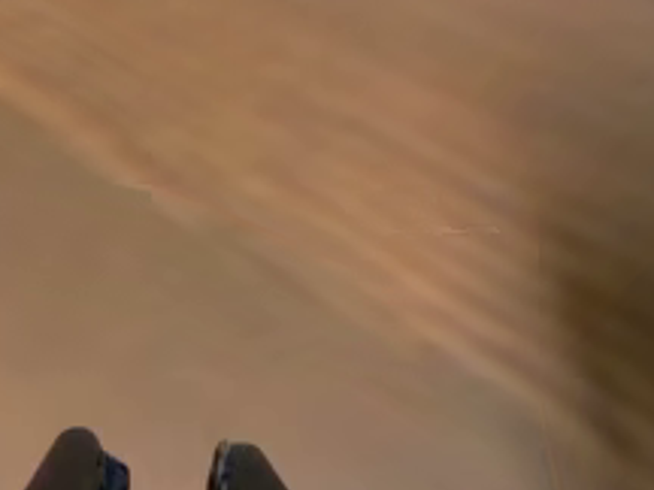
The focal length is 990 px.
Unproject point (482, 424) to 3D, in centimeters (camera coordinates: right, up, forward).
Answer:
(4.2, -5.0, 29.3)

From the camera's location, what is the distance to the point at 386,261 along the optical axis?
313 millimetres

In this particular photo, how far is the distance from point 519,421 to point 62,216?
0.160 m

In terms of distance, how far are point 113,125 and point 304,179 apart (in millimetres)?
73

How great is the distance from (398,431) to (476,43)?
0.430ft

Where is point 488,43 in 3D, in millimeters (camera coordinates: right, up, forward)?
(52, 68, 336)

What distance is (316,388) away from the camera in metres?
0.302

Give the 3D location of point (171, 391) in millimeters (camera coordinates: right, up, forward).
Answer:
(-49, -45, 306)

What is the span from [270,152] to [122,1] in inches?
3.55

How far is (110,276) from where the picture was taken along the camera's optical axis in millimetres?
322

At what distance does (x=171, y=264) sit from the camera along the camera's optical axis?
0.321 meters

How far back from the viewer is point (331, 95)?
1.105 ft

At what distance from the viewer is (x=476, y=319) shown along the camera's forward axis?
304mm

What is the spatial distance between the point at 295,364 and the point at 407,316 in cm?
3.7

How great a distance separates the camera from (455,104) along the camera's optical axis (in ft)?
1.083

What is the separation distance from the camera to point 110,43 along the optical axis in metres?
0.356

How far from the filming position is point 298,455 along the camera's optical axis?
29.5 centimetres

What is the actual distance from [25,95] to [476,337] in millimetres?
182
